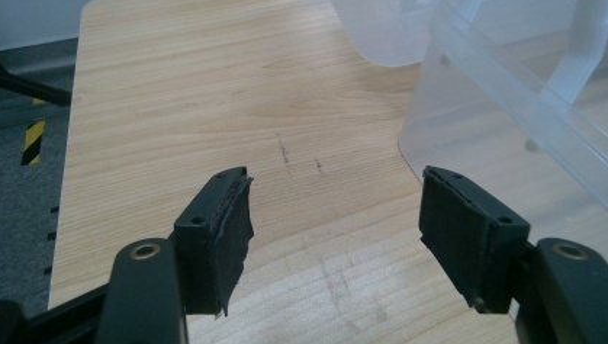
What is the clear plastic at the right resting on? It's resting on a light wood-grain tabletop.
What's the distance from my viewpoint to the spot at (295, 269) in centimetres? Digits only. 18.1
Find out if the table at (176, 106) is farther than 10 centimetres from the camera Yes.
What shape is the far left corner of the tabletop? The corner is rounded.
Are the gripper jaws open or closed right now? The jaws are open, with a wide gap between them.
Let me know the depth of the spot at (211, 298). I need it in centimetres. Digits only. 7.2
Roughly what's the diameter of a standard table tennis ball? A standard table tennis ball is 40 mm across.
